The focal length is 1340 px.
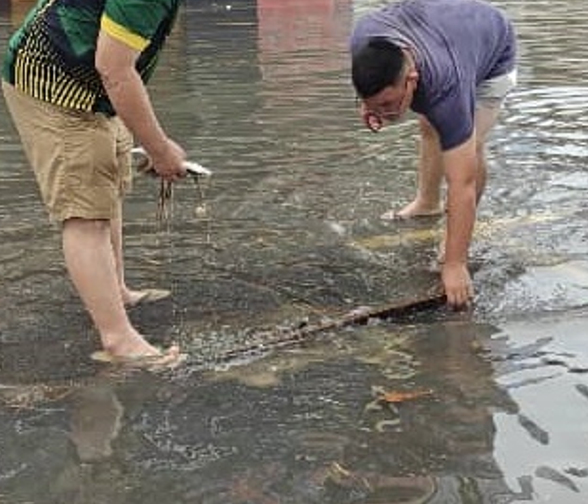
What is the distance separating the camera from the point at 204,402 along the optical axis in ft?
14.5

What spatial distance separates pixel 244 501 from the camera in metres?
3.70

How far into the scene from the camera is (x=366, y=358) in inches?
187

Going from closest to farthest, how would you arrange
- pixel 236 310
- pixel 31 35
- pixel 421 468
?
1. pixel 421 468
2. pixel 31 35
3. pixel 236 310

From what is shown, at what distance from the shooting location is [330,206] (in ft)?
23.0

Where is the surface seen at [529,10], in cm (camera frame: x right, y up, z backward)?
(303, 310, -1713)

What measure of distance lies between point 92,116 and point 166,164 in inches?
13.1

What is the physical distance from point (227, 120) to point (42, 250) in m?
3.58

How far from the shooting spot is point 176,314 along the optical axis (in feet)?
17.6

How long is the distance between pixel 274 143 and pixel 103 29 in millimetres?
4586

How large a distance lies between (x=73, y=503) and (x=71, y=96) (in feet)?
4.83

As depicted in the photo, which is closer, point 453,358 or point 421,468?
point 421,468

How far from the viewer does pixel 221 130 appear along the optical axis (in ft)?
30.8

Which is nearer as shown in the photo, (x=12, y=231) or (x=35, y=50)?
(x=35, y=50)

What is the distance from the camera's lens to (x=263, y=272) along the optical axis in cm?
589

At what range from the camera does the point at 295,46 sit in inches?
555

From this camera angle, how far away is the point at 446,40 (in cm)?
486

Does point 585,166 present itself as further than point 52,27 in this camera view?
Yes

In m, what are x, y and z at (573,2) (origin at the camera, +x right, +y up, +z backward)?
(3.77, 3.37, -17.96)

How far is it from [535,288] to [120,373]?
1.80 metres

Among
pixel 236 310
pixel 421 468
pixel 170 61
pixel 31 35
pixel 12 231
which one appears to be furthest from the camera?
pixel 170 61

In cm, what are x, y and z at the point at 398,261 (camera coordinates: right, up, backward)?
(47, -4, -596)

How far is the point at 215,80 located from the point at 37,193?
4473 mm
